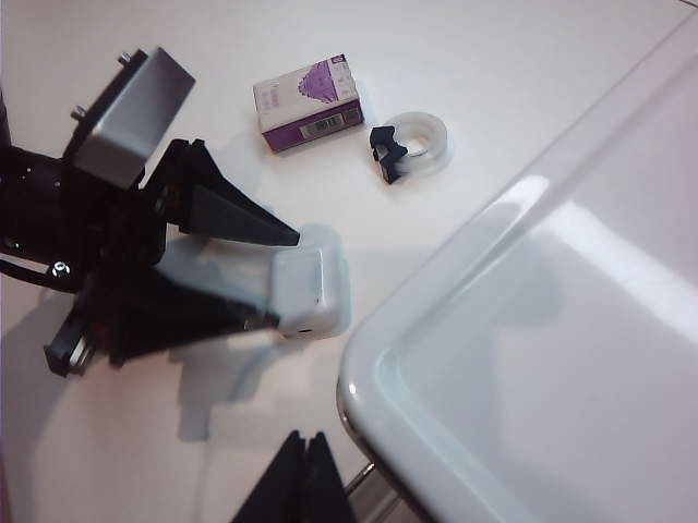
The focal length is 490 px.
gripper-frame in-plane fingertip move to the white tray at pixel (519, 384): Right by 8.8 cm; down by 9.9 cm
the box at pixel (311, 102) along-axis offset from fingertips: 29.4 cm
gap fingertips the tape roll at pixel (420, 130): 27.6 cm
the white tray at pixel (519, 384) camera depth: 24.6 cm
